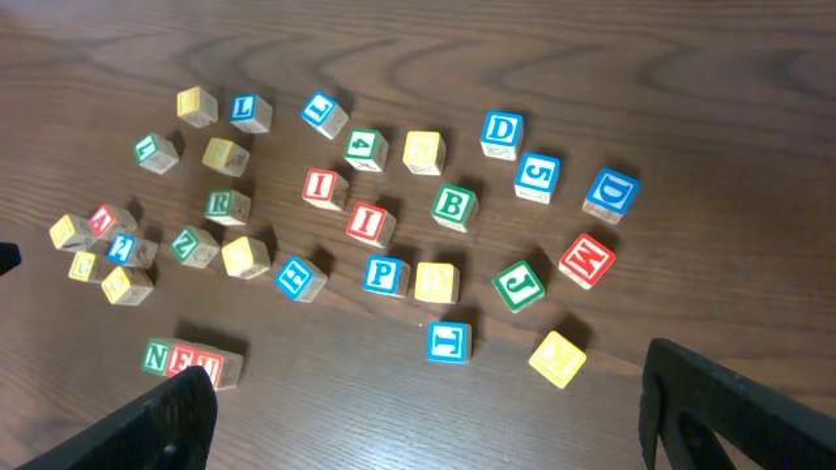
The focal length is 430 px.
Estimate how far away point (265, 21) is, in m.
0.507
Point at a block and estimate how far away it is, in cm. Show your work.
Position in the image: (614, 189)
Opposite edges: (599, 217), (622, 174)
Size in pixels = √((622 − 599)² + (217 − 174)²) = 49 px
Actual size ≈ 3.8 cm
Distance from the camera = focal length × actual size / size in pixels = 430 × 3.8 / 49 = 33.3 cm
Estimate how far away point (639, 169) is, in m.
0.350
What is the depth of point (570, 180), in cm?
36.3
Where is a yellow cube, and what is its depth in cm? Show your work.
Position in the image: (558, 359)
Opposite edges: (540, 346), (575, 373)
Size in pixels = √((575 − 540)² + (373 − 346)²) = 44 px
Actual size ≈ 3.0 cm
Distance from the camera = focal length × actual size / size in pixels = 430 × 3.0 / 44 = 29.3 cm
